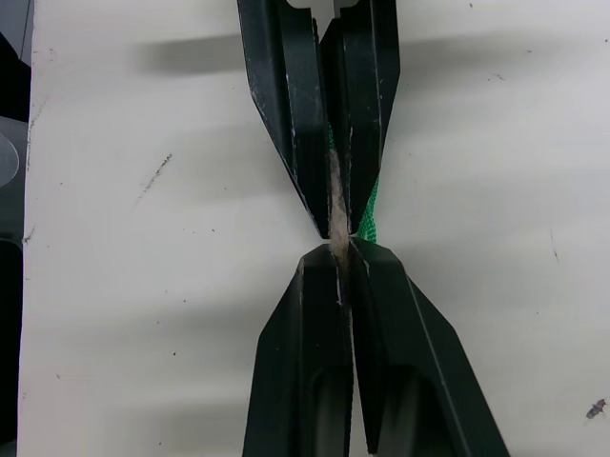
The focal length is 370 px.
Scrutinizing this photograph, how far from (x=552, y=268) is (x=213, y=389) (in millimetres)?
105

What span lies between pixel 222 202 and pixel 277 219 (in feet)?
0.06

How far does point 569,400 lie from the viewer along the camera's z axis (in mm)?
101

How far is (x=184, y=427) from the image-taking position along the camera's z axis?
0.10 metres

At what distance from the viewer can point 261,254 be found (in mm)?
111

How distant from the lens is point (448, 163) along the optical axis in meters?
0.12

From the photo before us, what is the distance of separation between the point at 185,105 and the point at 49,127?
45 millimetres

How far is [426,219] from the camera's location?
11.2 cm

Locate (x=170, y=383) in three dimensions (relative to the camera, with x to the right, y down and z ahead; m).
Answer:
(-0.038, 0.045, 0.104)

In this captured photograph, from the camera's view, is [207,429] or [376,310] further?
[207,429]

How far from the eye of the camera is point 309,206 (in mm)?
89

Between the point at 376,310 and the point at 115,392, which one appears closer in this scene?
the point at 376,310

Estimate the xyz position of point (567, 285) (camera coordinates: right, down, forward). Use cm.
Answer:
(7.8, 1.8, 10.9)

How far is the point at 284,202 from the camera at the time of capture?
0.12 metres

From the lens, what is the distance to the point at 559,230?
0.372ft

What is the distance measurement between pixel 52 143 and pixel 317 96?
9.4 cm

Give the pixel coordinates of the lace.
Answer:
[370,217]
